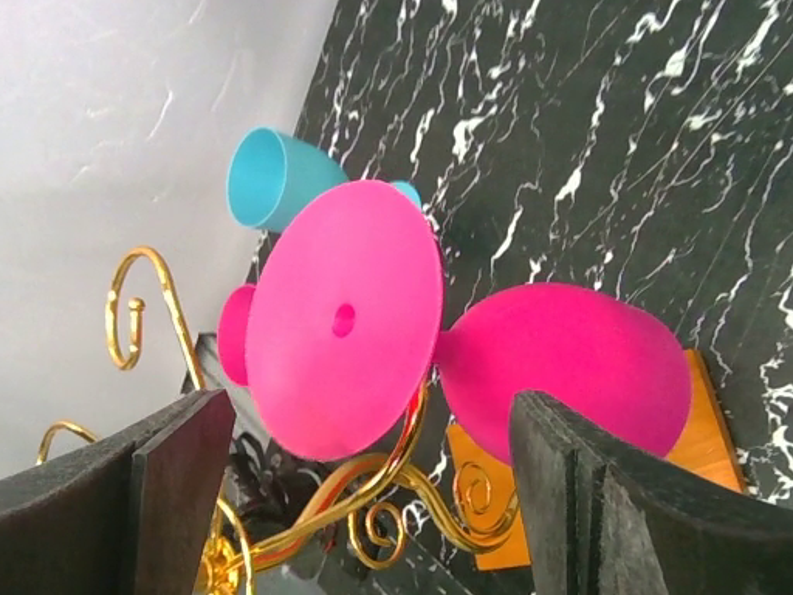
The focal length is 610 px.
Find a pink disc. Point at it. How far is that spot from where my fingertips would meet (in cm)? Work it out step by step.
Where the fingertips would meet: at (364, 400), depth ≈ 14.9 cm
Pink disc: at (346, 306), depth ≈ 16.4 cm
Forward = object depth - fingertip depth = 16.4 - 14.9 = 1.5 cm
Right of the fingertips ≈ -0.6 cm
Down from the fingertips ≈ -2.4 cm
Total distance = sqrt(forward^2 + right^2 + down^2) = sqrt(1.5^2 + (-0.6)^2 + (-2.4)^2) = 2.9 cm
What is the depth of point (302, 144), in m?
0.488
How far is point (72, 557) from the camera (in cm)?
7.6
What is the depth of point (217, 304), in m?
0.825
